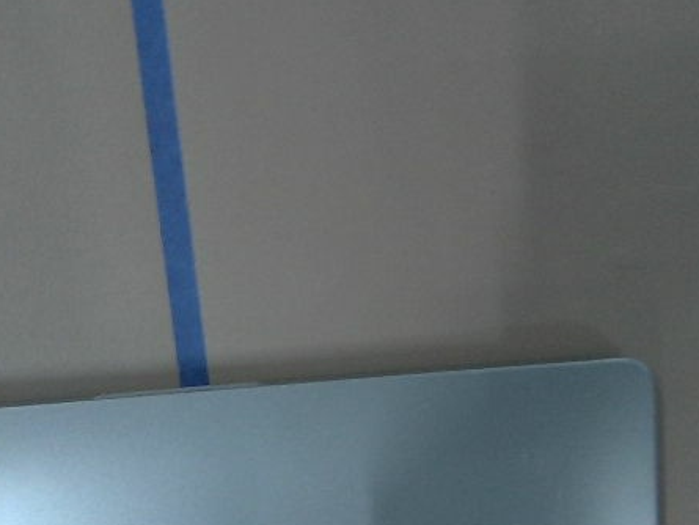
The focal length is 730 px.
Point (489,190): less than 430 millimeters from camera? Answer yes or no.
yes
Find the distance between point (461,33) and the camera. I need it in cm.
The camera is 22.5 centimeters from point (461,33).
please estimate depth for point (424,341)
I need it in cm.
Around 23.4 centimeters.
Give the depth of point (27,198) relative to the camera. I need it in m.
Approximately 0.223 meters.
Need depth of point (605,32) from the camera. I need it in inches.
9.0 inches from the camera.
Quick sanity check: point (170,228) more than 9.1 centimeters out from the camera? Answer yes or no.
yes
